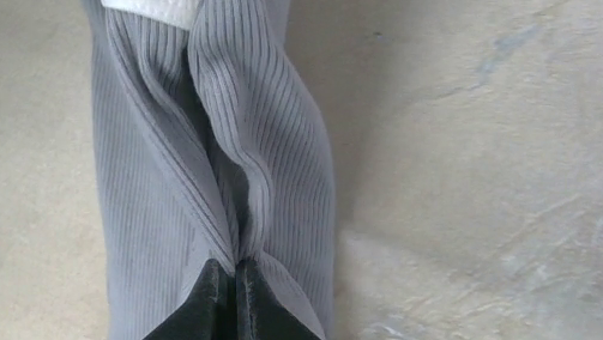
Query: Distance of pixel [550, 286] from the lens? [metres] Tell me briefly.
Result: The distance from the camera to pixel [550, 286] is 0.180 metres.
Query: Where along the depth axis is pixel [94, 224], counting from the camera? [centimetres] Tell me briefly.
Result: Pixel [94, 224] appears at a camera distance of 21.5 centimetres.
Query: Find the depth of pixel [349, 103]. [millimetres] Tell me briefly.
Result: The distance between the lens and pixel [349, 103] is 178 millimetres.
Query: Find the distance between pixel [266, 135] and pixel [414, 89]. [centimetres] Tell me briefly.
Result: The distance separating pixel [266, 135] and pixel [414, 89] is roughly 5.5 centimetres.
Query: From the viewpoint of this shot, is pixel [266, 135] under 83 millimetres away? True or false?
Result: false
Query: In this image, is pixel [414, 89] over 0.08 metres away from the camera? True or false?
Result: true
